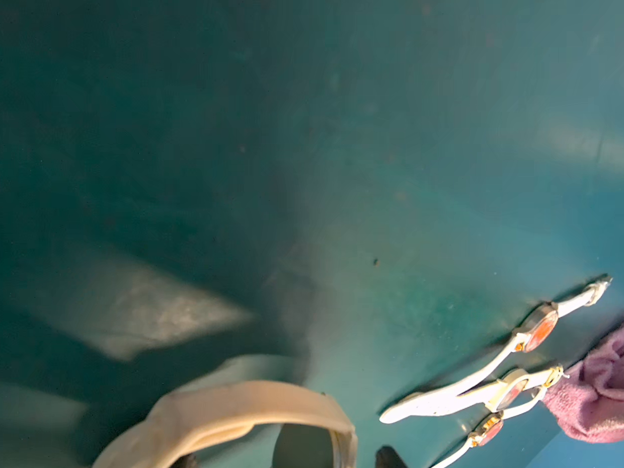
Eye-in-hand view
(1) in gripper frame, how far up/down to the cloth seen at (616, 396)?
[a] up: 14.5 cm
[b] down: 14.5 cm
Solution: b
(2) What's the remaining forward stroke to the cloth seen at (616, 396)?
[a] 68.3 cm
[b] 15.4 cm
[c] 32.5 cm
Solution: b
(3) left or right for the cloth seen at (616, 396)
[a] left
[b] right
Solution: b
